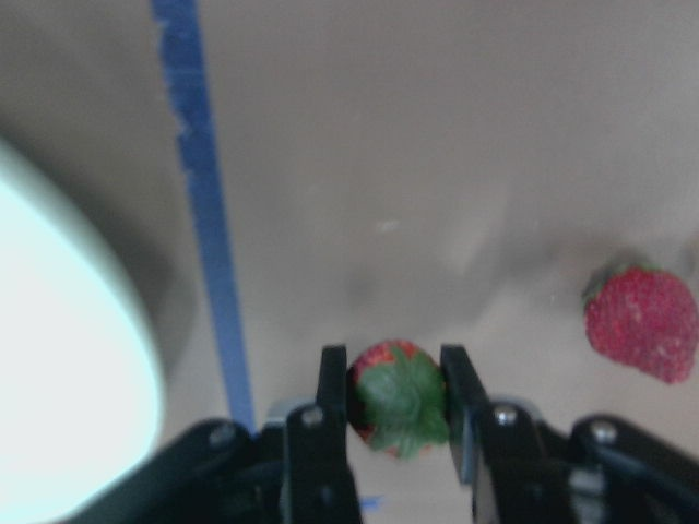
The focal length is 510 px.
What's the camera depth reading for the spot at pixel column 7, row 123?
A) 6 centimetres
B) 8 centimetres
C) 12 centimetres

C

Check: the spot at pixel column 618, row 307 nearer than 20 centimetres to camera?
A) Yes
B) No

A

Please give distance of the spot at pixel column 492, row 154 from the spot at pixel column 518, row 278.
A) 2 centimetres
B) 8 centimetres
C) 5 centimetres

C

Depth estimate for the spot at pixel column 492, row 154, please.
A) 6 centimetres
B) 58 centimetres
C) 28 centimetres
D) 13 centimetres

D

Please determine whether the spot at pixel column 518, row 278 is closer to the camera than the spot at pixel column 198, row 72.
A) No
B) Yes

A

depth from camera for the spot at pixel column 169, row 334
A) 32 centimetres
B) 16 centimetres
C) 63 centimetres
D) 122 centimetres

B

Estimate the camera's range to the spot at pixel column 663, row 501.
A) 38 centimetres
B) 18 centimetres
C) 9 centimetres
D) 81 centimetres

C

